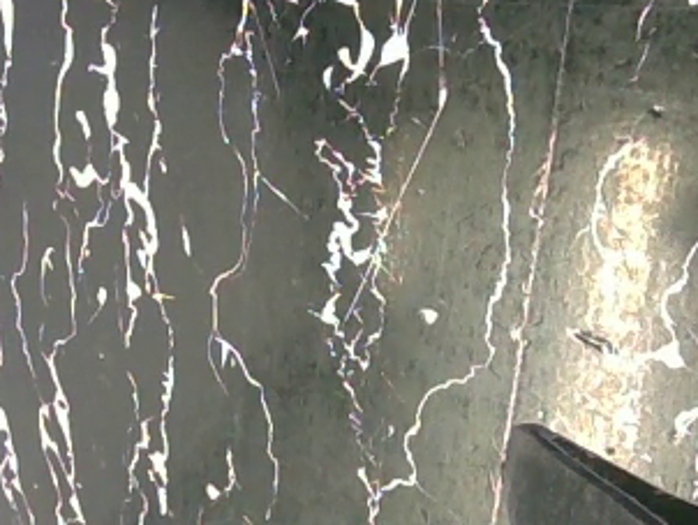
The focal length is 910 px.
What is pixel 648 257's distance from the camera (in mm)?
220

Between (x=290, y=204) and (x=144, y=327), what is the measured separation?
3.66 inches

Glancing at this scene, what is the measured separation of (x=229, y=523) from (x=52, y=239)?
0.141 metres

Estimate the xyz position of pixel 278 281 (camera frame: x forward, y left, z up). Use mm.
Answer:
(295, 23, -6)

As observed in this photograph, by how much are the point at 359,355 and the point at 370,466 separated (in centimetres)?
3.6

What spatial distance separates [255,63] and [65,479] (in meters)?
0.221

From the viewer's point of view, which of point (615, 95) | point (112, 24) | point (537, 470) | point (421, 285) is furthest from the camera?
point (112, 24)

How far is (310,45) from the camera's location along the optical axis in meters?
0.272

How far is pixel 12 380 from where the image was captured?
414 mm

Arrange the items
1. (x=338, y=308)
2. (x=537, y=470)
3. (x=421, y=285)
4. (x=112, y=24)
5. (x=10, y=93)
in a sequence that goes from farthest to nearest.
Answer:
(x=10, y=93) → (x=112, y=24) → (x=338, y=308) → (x=421, y=285) → (x=537, y=470)

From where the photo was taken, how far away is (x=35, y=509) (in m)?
0.421

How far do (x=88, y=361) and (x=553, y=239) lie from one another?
216mm

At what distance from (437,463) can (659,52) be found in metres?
0.127

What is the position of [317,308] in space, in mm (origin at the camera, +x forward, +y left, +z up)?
(286, 10, -15)

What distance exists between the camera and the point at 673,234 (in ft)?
0.708

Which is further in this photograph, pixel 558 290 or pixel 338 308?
pixel 338 308

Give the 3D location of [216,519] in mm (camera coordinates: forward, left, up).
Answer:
(336, 51, -98)

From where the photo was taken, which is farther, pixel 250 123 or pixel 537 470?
pixel 250 123

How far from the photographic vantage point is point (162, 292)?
333 mm

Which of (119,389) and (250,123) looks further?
(119,389)

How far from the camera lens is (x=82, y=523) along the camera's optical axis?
39.6 centimetres

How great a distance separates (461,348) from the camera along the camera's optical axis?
0.839 feet

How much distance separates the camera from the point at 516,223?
24.0 centimetres
